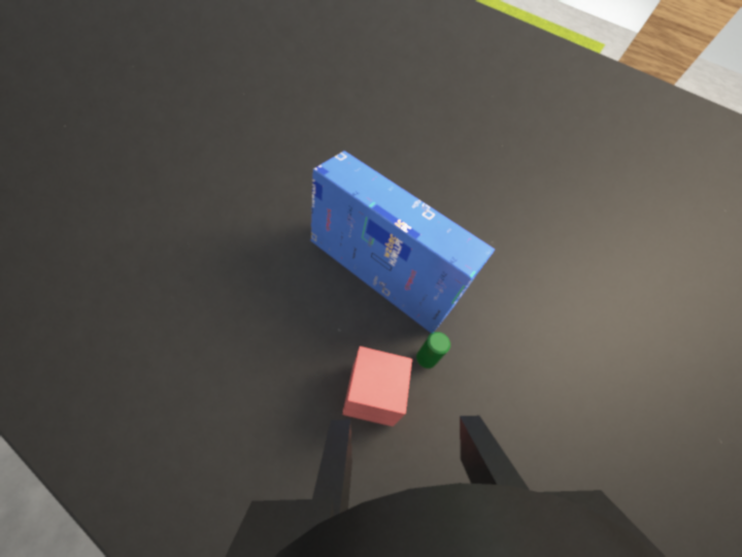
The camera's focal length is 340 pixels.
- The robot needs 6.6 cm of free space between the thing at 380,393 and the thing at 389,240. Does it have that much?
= Nope.
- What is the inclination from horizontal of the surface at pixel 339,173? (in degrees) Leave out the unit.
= 0
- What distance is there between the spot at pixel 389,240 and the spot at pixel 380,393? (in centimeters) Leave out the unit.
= 10.3
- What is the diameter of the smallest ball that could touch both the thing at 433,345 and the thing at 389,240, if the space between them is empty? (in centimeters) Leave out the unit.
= 1.4
